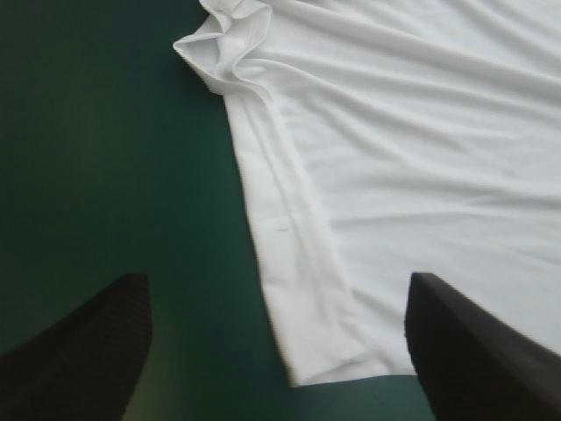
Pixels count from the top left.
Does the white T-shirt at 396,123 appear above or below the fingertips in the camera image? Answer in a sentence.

In the camera image, the white T-shirt at 396,123 is above the fingertips.

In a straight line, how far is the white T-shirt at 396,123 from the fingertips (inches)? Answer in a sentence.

I'd put it at 11.5 in.

